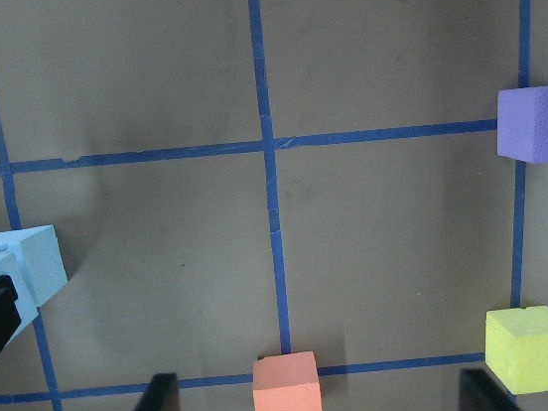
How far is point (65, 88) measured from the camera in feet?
1.37

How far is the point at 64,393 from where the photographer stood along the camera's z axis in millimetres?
479

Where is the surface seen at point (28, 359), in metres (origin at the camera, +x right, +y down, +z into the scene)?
(-0.251, 0.158, 0.471)

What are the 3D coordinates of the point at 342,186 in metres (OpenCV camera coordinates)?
(0.065, -0.018, 0.436)

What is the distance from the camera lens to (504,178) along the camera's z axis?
1.427 feet

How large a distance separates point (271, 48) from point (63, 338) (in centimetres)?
34.9

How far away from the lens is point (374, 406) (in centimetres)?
48.4

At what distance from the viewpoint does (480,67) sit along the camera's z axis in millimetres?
414

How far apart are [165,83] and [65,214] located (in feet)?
0.52

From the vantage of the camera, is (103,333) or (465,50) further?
(103,333)

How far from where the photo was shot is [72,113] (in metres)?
0.42

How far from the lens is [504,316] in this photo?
44.7cm

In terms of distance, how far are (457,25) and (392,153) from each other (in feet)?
0.41

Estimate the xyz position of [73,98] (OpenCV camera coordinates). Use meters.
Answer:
(-0.179, -0.096, 0.419)

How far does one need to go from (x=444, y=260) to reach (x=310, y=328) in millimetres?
149

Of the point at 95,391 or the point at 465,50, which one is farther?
the point at 95,391

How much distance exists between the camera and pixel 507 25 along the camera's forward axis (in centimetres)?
40.6

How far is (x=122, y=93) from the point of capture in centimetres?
41.8

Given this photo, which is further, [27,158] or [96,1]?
[27,158]

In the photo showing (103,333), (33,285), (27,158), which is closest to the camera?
(33,285)

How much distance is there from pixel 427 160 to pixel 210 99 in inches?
8.16

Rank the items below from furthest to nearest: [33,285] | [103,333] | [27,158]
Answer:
1. [103,333]
2. [27,158]
3. [33,285]

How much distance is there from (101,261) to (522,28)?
44.3 centimetres
